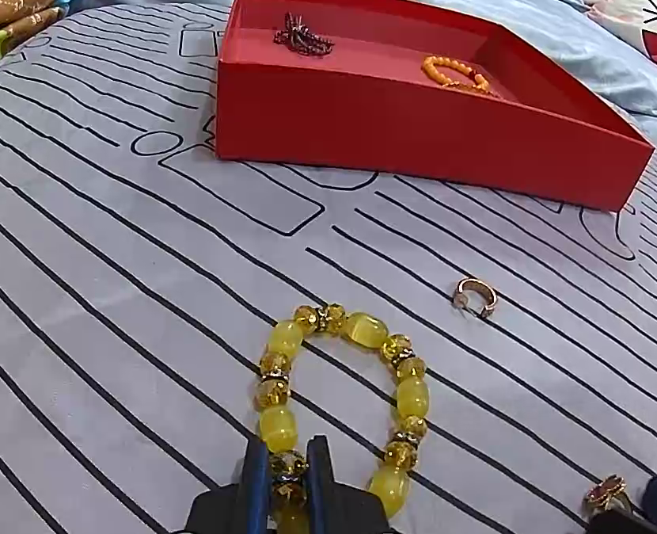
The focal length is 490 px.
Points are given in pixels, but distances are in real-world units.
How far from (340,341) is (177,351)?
2.06 inches

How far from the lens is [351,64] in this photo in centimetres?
35.2

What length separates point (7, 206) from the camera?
0.174 metres

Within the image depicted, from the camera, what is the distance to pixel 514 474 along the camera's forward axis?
5.12 inches

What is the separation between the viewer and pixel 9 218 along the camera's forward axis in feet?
0.555

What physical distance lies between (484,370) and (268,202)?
0.359ft

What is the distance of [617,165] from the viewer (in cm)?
23.7

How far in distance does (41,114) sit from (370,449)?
0.247 meters

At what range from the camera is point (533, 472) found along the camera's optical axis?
0.132m

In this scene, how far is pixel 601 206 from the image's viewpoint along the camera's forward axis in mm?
259

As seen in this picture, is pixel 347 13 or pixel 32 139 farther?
pixel 347 13

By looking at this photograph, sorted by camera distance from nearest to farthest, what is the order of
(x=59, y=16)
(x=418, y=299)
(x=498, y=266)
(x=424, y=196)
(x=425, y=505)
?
(x=425, y=505), (x=418, y=299), (x=498, y=266), (x=424, y=196), (x=59, y=16)

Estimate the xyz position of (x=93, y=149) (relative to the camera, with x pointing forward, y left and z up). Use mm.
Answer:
(214, 113, 61)

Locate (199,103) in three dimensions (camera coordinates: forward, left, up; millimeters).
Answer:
(264, 72, 96)

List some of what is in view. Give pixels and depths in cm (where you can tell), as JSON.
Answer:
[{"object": "yellow bead bracelet", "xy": [341, 394]}, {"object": "striped sheet", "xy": [48, 303], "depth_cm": 14.4}]

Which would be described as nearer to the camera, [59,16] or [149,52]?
[149,52]

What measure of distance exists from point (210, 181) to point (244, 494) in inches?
5.87

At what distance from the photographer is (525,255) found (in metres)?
0.213
